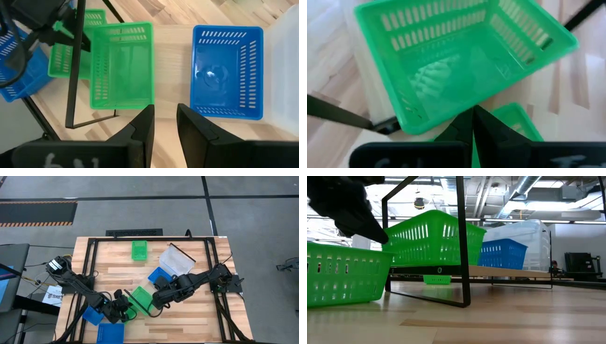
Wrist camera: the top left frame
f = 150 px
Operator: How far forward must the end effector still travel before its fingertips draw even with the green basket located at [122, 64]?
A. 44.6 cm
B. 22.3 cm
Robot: B. 22.3 cm
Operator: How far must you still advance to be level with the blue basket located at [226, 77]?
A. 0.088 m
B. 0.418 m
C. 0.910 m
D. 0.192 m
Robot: D. 0.192 m
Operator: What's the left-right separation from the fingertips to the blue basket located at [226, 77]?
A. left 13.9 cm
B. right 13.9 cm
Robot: B. right 13.9 cm
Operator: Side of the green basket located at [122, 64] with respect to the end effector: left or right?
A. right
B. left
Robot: B. left
